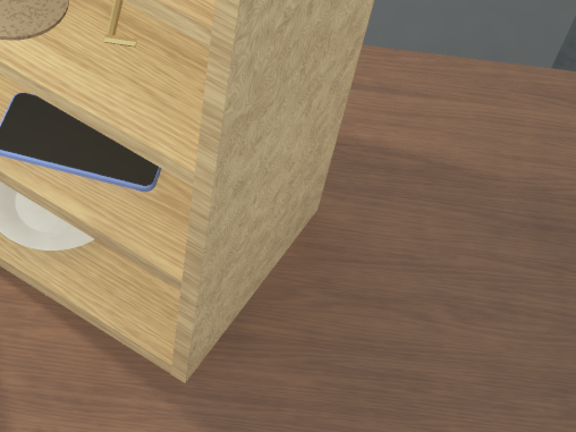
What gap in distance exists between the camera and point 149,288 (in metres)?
1.188

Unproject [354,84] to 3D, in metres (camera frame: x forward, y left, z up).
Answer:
(1.413, -0.079, 0.158)

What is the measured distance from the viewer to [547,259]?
1301mm

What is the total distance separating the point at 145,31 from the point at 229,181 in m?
0.153

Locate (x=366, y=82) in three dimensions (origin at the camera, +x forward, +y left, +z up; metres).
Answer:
(1.418, -0.095, 0.161)

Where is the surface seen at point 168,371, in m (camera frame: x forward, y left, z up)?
(1.154, 0.118, -0.153)

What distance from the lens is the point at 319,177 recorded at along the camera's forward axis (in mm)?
1217

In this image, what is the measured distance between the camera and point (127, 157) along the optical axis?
1076 millimetres

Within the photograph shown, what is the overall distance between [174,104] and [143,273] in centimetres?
31.3

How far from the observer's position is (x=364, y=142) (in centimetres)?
136.3

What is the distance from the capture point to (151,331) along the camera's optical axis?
3.804 feet

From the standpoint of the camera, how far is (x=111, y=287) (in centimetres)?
118.3

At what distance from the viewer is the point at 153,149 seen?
0.899 m

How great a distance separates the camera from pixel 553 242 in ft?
4.316
